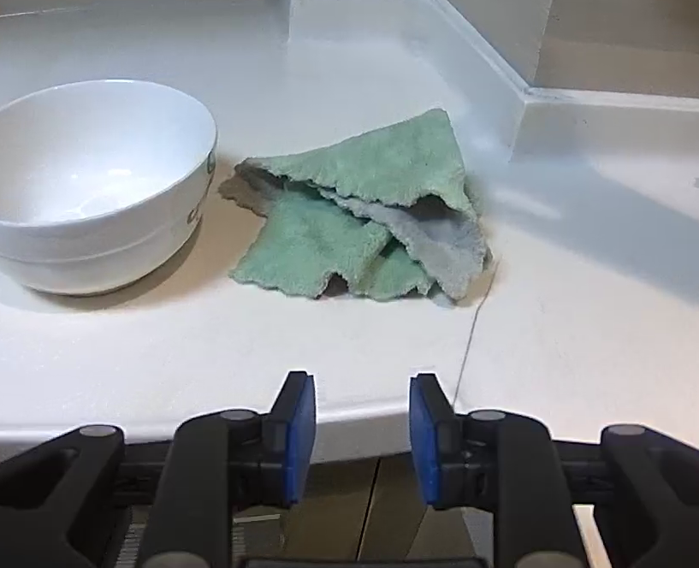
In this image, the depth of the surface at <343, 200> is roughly 36.8 centimetres.
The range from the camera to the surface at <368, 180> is 36.0 centimetres.
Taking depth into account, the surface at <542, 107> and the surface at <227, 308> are 27.3 centimetres apart.
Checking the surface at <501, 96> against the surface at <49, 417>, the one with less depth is the surface at <49, 417>.
